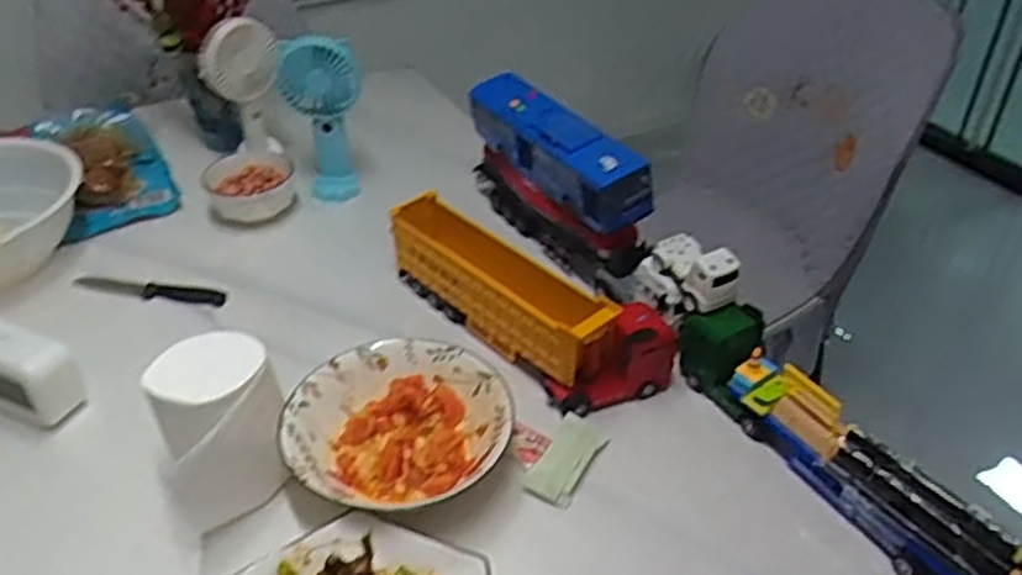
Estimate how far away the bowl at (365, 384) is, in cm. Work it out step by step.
Opposite edges: (278, 424), (513, 424)
Real size parallel to the image plane ≈ 20.5 cm
Apparent size = 513 - 278 = 235 px
Focal length ≈ 830 px
Distance = focal length * real size / apparent size = 830 * 20.5 / 235 = 72.4 cm
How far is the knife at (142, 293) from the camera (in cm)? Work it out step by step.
Opposite edges: (73, 282), (227, 299)
Real size parallel to the image plane ≈ 17.3 cm
Apparent size = sqrt((227 - 73)^2 + (299 - 282)^2) = 155 px
Distance = focal length * real size / apparent size = 830 * 17.3 / 155 = 92.6 cm
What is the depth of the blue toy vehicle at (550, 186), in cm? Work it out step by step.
Opposite edges: (468, 94), (651, 213)
Real size parallel to the image plane ≈ 25.1 cm
Apparent size = sqrt((651 - 468)^2 + (213 - 94)^2) = 218 px
Distance = focal length * real size / apparent size = 830 * 25.1 / 218 = 95.6 cm
